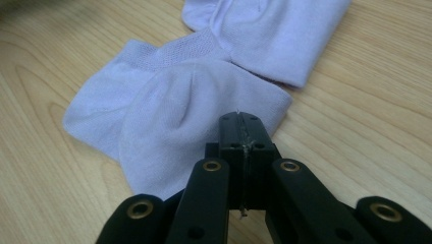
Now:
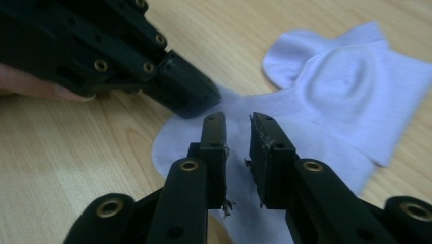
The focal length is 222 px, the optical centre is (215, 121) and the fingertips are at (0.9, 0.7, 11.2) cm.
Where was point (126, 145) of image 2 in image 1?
[48, 118]
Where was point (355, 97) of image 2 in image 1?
[267, 20]
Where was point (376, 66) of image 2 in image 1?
out of view
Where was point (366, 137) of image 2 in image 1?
[279, 60]
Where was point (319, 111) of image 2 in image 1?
[230, 44]
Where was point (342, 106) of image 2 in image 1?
[254, 32]
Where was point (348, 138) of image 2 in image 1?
[263, 66]
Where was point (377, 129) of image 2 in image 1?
[292, 49]
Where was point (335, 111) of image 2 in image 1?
[245, 39]
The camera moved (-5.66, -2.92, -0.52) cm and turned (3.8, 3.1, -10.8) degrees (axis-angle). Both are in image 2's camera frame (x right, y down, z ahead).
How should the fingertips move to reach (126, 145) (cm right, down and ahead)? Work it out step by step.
Match in image 1: (48, 118)
Lens distortion: small
With the camera's turn undone = (48, 118) rotated by (-3.8, -3.1, 10.8) degrees = (31, 99)
Disparity in x = 31 − 126 = -95 px
Pixels from centre = 31 − 215 = -184 px
Depth = (focal length × move right − pixels from centre × move ahead) / disparity = (222 × (-5.66) − (-184) × (-0.52)) / (-95) = (-1256.52 − 95.68) / (-95) = -1352.2 / (-95) = 14.2 cm
Right of the camera = (x − centre x) × depth / focal length = (126 − 215) × 14.2 / 222 = -5.7 cm
Down from the camera = (y − centre y) × depth / focal length = (145 − 121) × 14.2 / 222 = 1.5 cm
Offset = (right, down, depth) − fingertips = (-5.7, 1.5, 14.2) − (0.9, 0.7, 11.2) = (-6.6, 0.8, 3.0) cm
Would closing now pinch that exact spot? no
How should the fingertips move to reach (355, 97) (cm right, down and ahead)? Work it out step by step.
Match in image 1: (267, 20)
Lens distortion: small
With the camera's turn undone = (267, 20) rotated by (-3.8, -3.1, 10.8) degrees = (269, 48)
Disparity in x = 269 − 355 = -86 px
Pixels from centre = 269 − 215 = 54 px
Depth = (focal length × move right − pixels from centre × move ahead) / disparity = (222 × (-5.66) − 54 × (-0.52)) / (-86) = (-1256.52 − (-28.08)) / (-86) = -1228.44 / (-86) = 14.3 cm
Right of the camera = (x − centre x) × depth / focal length = (355 − 215) × 14.3 / 222 = 9.0 cm
Down from the camera = (y − centre y) × depth / focal length = (97 − 121) × 14.3 / 222 = -1.5 cm
Offset = (right, down, depth) − fingertips = (9.0, -1.5, 14.3) − (0.9, 0.7, 11.2) = (8.1, -2.2, 3.1) cm
Would closing now pinch that exact spot? no
